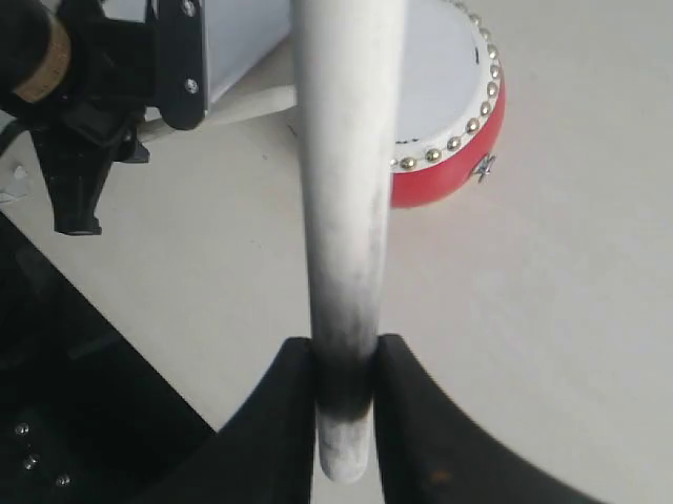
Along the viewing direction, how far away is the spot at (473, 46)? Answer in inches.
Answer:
12.3
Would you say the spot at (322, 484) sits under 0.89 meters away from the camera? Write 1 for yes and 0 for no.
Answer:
1
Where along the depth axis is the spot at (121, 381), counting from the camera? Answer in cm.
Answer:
41.9
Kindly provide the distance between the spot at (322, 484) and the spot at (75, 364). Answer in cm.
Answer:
22.8
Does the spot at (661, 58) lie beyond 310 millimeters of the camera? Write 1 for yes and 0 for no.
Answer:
1
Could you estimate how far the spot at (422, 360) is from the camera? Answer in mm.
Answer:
382
